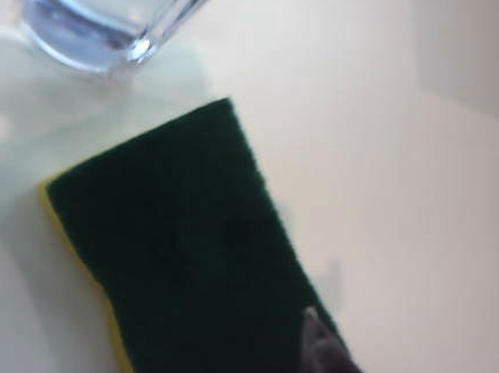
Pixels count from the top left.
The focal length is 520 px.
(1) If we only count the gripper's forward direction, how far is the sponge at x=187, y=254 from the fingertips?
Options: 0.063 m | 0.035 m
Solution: 0.063 m
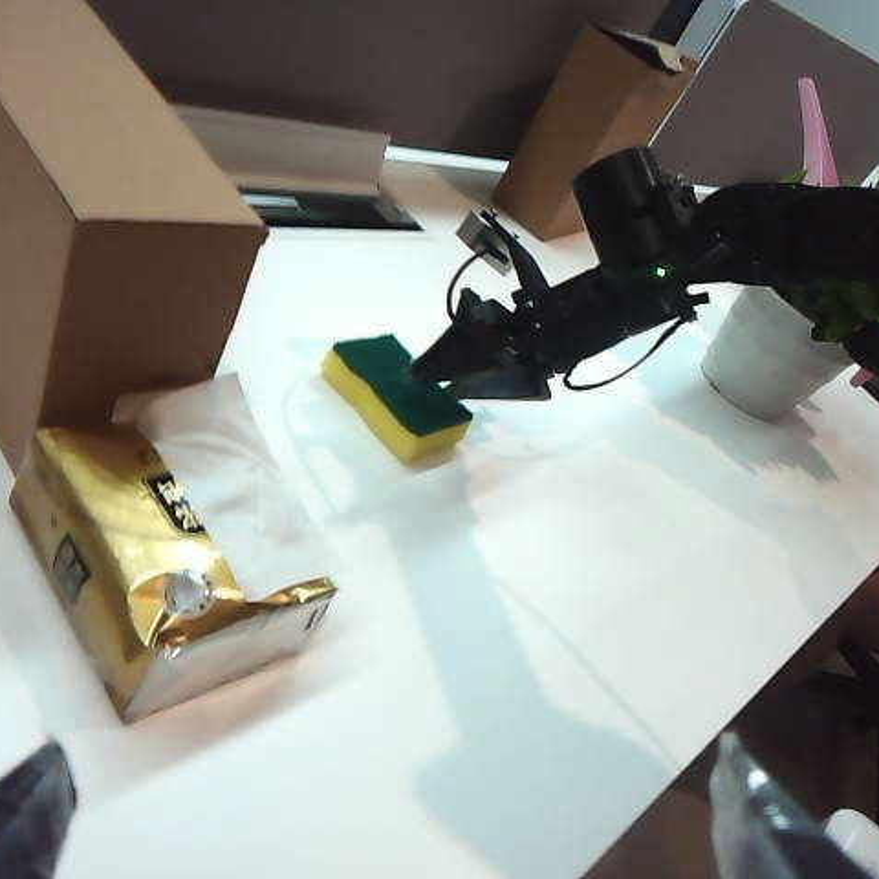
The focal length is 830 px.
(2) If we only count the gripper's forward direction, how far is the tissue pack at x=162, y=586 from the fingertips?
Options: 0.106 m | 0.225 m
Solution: 0.225 m
